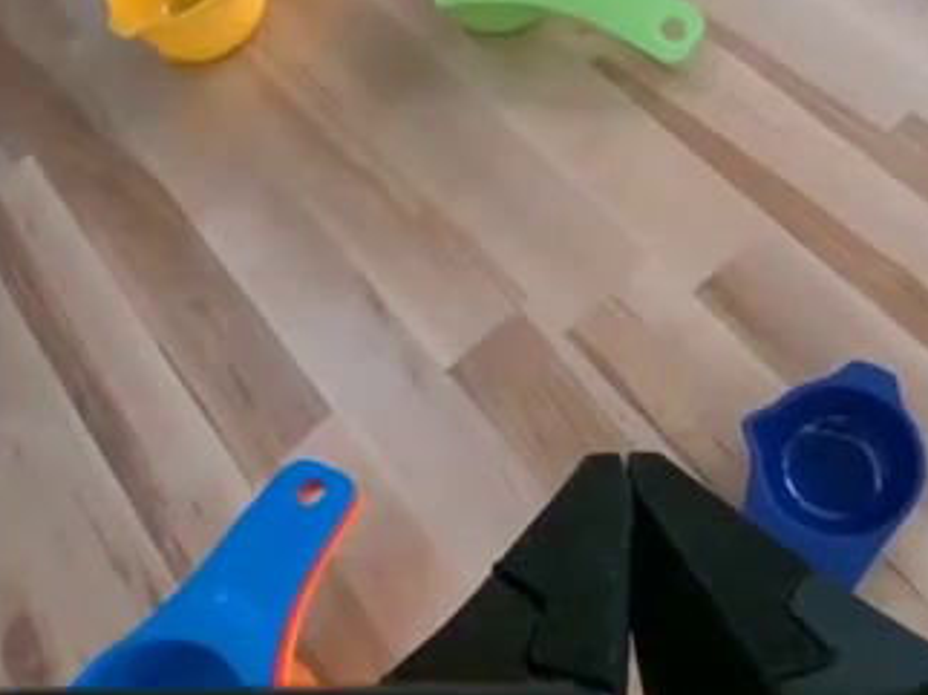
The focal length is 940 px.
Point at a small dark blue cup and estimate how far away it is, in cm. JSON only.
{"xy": [834, 459], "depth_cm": 31.2}
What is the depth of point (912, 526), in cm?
31.3
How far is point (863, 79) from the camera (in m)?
0.380
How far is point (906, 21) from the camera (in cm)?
38.6
